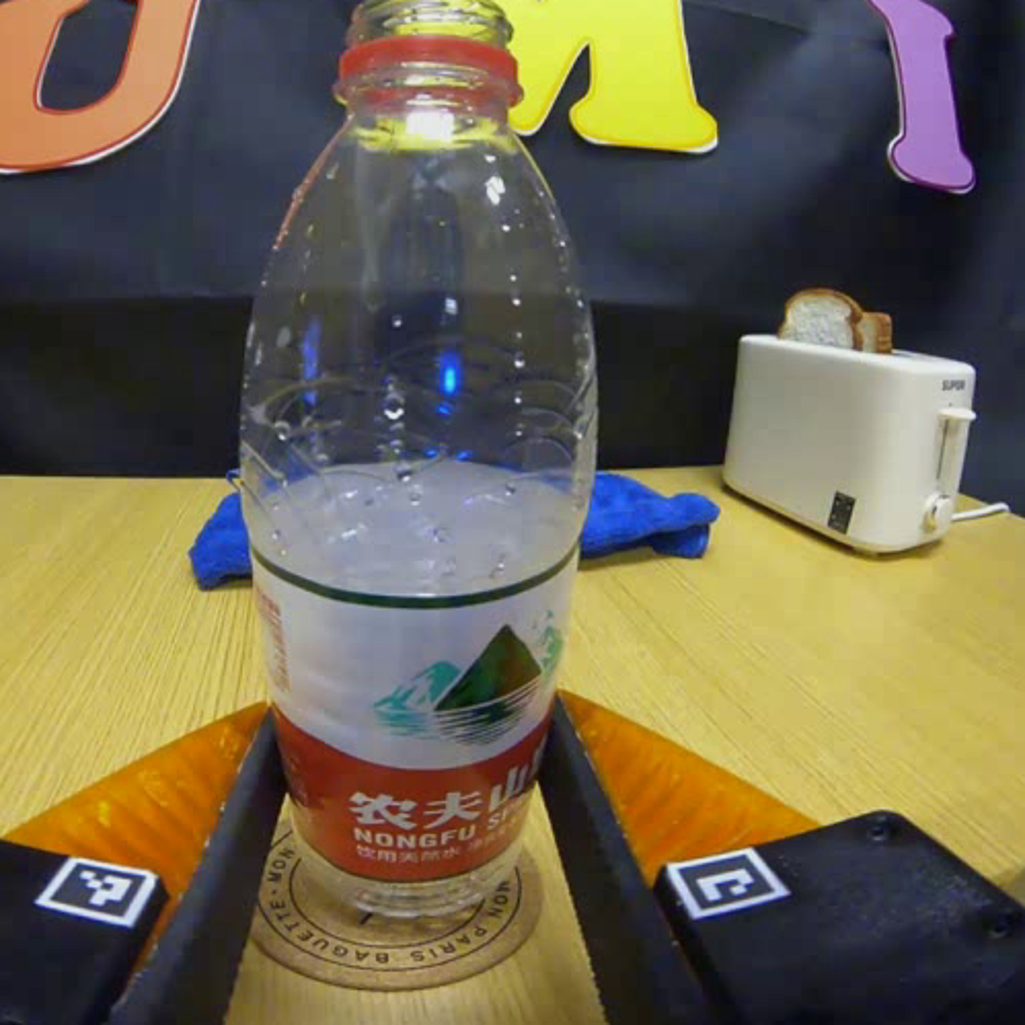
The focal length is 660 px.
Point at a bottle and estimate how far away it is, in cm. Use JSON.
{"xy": [418, 364], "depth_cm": 8.8}
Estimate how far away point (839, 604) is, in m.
0.312
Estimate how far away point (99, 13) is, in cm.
46.8
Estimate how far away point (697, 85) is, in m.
0.522
